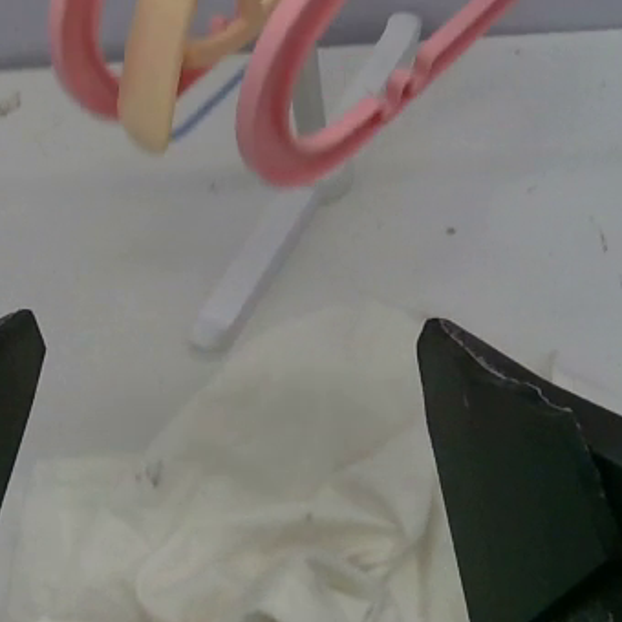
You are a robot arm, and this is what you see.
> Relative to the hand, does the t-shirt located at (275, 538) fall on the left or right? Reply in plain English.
In this image, the t-shirt located at (275, 538) sits on the gripper's right.
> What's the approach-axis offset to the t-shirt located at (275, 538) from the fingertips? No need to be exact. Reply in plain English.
The fingertips would draw even with the t-shirt located at (275, 538) after a forward move of 6 cm.
